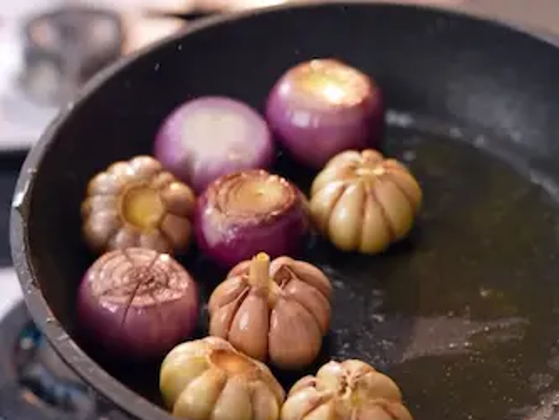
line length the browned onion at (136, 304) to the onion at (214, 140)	10 cm
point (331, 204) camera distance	69 cm
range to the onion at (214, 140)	71 cm
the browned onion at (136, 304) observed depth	63 cm
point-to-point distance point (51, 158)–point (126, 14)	21 cm
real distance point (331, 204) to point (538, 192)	11 cm
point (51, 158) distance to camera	67 cm
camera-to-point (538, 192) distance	75 cm
